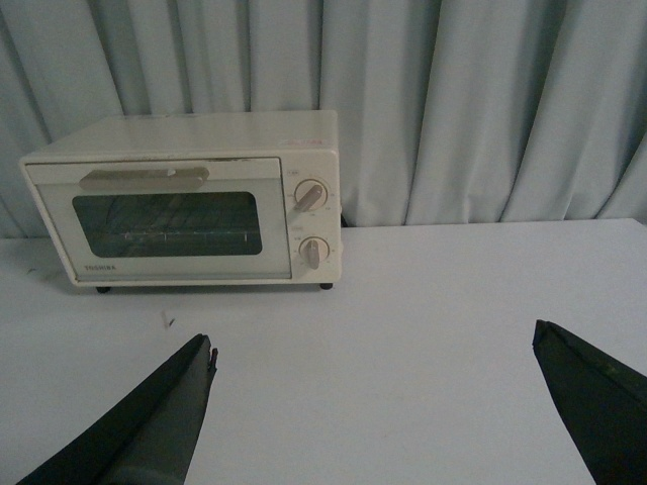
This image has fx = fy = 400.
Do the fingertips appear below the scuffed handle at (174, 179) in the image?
Yes.

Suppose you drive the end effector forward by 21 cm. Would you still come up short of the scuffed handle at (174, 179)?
Yes.

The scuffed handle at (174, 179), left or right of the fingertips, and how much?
16.2 cm to the left.

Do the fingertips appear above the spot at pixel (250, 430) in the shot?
Yes.

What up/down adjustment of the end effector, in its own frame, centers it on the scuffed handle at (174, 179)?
7.6 cm down.

